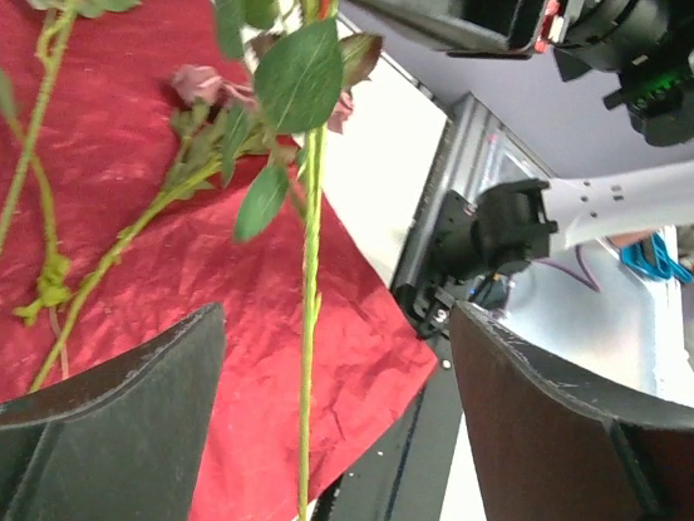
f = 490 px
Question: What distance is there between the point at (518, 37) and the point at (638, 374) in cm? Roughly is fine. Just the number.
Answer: 76

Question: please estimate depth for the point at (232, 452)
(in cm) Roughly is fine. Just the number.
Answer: 40

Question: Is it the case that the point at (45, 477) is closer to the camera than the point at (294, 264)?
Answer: yes

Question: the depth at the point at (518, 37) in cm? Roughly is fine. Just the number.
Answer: 19

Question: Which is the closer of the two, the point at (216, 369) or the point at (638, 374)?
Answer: point at (216, 369)

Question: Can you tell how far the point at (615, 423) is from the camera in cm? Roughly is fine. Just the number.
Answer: 6

